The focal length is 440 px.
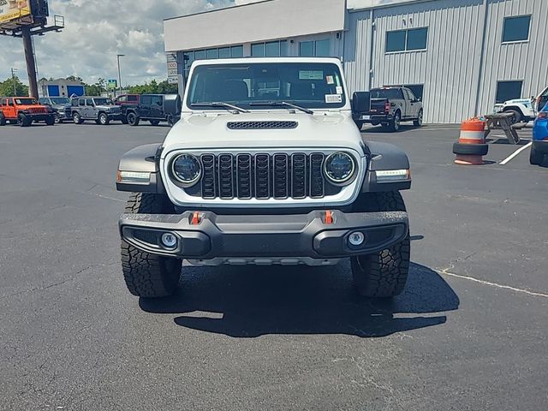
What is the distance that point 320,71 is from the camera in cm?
449

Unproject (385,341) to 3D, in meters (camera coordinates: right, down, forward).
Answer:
(0.80, 0.97, 3.12)

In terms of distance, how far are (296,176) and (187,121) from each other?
1310mm

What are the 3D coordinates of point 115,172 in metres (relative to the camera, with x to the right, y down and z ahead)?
(-3.79, -0.79, 10.45)

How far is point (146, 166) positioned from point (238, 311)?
1.37 metres

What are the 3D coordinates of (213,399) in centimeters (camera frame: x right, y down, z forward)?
(-35, 111, 251)

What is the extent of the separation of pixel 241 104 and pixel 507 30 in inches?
922

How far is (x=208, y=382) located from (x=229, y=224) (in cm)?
97

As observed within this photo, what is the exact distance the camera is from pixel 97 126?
27.6m

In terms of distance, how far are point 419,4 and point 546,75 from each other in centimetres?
772

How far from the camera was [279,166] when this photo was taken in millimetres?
3047

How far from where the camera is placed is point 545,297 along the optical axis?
12.2 ft

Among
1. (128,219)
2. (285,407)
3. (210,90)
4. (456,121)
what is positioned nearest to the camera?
(285,407)

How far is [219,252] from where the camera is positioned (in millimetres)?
2818

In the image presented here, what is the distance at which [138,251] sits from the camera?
3355 mm

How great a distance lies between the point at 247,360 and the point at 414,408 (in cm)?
108

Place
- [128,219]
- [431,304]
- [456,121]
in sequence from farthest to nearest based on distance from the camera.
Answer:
[456,121]
[431,304]
[128,219]

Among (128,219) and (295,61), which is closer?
(128,219)

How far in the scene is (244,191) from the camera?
307 centimetres

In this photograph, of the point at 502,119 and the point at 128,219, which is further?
the point at 502,119

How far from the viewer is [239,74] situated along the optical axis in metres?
4.46

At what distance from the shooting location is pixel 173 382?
2.66 metres

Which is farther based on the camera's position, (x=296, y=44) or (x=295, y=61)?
(x=296, y=44)
